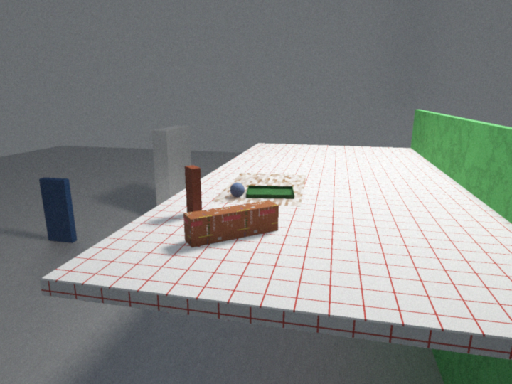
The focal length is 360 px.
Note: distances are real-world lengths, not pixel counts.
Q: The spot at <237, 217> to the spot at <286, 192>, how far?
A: around 0.361 m
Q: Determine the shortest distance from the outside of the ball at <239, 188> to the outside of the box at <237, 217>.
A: around 0.208 m
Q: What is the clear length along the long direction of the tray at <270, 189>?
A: around 0.126 m
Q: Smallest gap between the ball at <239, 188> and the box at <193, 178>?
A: around 0.136 m
